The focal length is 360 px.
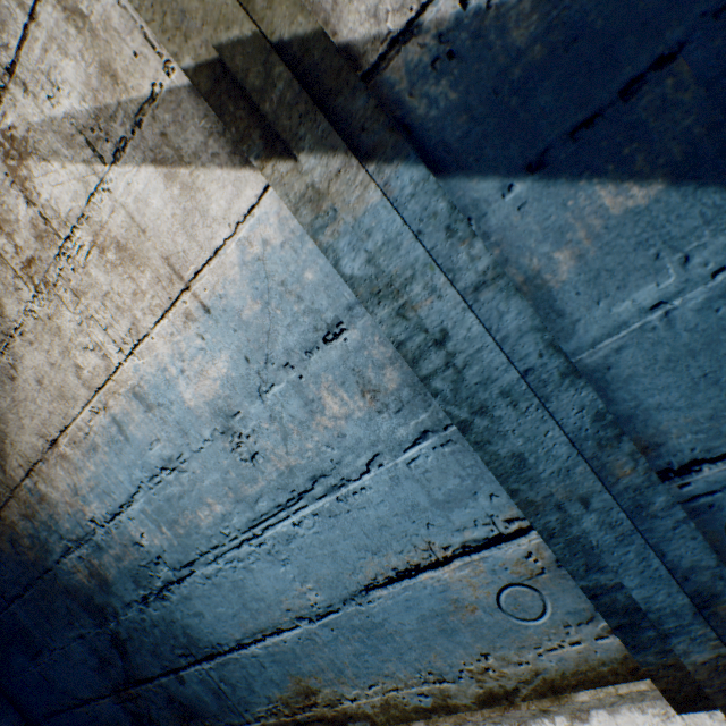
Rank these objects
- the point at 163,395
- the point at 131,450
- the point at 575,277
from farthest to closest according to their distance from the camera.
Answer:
the point at 131,450 → the point at 163,395 → the point at 575,277

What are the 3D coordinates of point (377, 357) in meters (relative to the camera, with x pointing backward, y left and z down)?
(-0.84, -0.03, -0.01)

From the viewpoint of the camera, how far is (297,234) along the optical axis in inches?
32.0

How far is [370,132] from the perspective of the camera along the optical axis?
67cm

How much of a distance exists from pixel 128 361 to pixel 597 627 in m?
1.42

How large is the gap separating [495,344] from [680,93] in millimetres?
468

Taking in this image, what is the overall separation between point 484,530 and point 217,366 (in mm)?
803

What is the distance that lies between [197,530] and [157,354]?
60 cm

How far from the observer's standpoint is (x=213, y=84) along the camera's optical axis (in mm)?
739

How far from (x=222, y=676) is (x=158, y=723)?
26.0 inches

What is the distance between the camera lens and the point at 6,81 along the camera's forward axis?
91 centimetres

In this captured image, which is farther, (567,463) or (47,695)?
(47,695)

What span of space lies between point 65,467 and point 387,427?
1260 mm

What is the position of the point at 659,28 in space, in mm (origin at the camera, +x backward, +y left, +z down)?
(-548, -448, -505)

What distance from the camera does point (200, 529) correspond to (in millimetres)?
1197

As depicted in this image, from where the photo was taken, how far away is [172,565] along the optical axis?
130 centimetres

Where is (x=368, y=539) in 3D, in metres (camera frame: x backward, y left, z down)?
(-0.99, -0.01, 0.48)

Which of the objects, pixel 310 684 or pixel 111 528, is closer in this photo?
pixel 310 684

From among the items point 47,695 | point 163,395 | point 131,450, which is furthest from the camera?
point 47,695

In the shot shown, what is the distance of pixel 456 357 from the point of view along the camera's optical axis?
0.72 meters

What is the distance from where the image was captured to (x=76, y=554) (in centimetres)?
148

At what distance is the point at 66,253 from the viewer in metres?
1.04

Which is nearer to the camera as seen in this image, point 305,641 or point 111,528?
point 305,641
